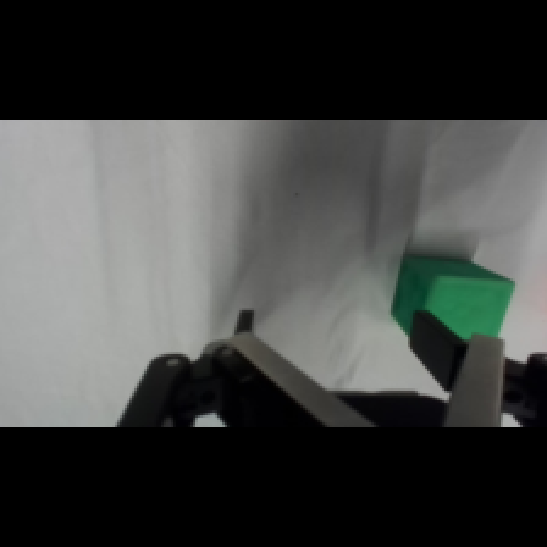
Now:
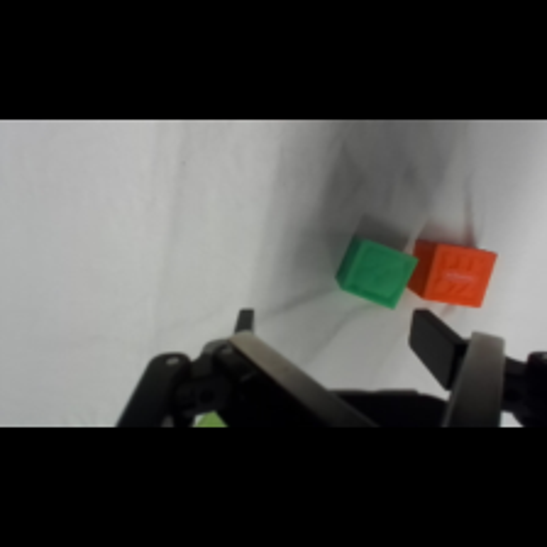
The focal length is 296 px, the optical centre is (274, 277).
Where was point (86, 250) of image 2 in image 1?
[172, 322]
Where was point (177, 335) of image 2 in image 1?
hidden
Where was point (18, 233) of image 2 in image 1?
[77, 313]
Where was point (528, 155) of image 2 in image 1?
out of view
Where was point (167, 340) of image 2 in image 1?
hidden
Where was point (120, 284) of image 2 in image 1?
hidden
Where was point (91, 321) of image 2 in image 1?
hidden
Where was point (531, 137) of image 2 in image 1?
out of view
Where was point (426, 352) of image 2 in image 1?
on the gripper
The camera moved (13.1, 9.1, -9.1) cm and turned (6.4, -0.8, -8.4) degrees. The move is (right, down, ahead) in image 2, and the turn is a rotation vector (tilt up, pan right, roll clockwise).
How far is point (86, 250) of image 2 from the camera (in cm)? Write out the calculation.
In image 1: (172, 322)
Lens distortion: small
With the camera's turn undone = (172, 322) rotated by (-6.4, 0.8, 8.4) degrees = (167, 341)
Parallax in y = 341 - 250 = 91 px
Pixels from centre = 341 - 277 = 64 px
Depth = (focal length * move down - pixels from centre * move ahead) / parallax = (296 * 9.1 - 64 * (-9.1)) / 91 = (2693.6 - (-582.4)) / 91 = 3276 / 91 = 36.0 cm
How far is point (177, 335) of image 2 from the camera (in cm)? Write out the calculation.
In image 1: hidden, so can't triangulate
Estimated depth: about 37.2 cm
